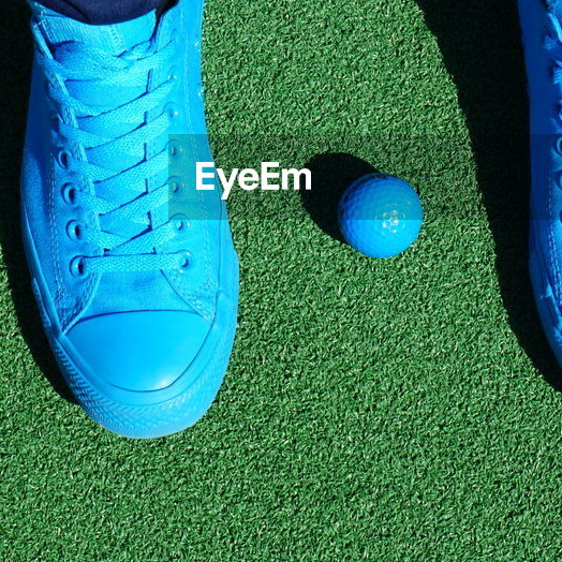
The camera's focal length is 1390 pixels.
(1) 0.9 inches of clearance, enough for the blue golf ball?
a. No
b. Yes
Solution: a.
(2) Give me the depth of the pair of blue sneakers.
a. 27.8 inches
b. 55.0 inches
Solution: a.
